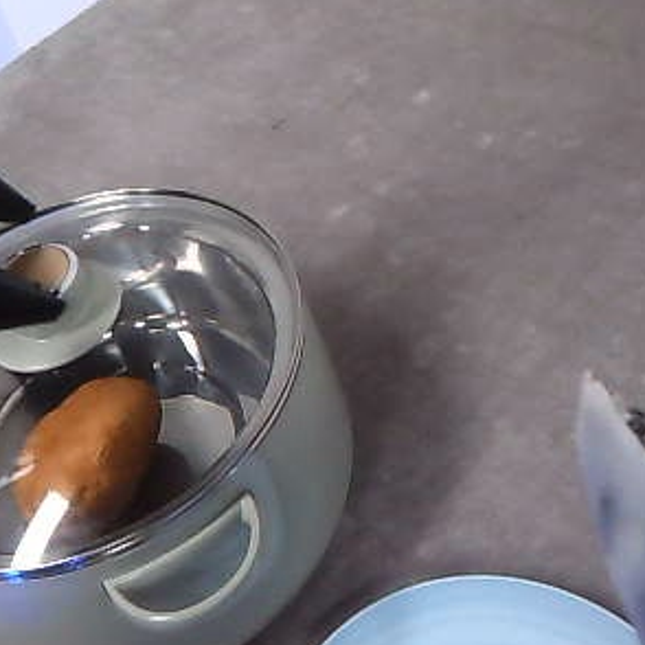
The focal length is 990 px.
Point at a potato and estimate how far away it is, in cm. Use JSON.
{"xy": [88, 446], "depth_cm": 49.3}
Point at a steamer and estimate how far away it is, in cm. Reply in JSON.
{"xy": [196, 591], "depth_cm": 43.5}
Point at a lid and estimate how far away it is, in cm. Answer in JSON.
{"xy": [183, 290], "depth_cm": 58.0}
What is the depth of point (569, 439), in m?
0.542
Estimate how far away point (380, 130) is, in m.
0.773
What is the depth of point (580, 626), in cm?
45.5
